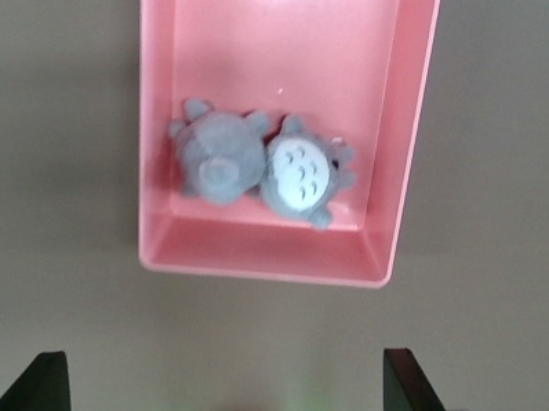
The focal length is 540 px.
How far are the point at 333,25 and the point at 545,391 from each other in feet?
1.74

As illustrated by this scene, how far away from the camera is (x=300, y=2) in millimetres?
510

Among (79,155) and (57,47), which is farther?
(79,155)

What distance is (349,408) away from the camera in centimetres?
70.9

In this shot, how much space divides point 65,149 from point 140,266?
0.16 metres

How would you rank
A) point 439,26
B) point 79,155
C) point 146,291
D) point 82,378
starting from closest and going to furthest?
1. point 439,26
2. point 79,155
3. point 146,291
4. point 82,378

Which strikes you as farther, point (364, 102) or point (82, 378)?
point (82, 378)

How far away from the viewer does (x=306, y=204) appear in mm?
517

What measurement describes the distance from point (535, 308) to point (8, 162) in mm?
629

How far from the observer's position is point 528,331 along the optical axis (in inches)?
26.01

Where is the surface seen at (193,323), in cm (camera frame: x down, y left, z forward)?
(14.2, 9.8, 65.7)

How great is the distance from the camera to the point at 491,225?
605 millimetres

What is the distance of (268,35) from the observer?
1.716ft

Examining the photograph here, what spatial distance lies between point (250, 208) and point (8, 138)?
0.897ft

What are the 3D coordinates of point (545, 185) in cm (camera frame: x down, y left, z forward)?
(-2.2, -29.5, 58.6)

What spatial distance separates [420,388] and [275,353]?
565 millimetres

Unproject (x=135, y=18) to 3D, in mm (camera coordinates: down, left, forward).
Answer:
(-186, 138, 516)

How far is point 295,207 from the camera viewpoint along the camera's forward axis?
1.698ft

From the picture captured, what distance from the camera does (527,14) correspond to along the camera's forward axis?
51.5 centimetres

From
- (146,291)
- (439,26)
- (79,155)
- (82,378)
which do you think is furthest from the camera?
(82,378)

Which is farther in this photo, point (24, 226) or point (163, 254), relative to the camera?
point (24, 226)

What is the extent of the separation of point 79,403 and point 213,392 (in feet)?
0.58

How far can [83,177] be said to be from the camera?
0.58 m
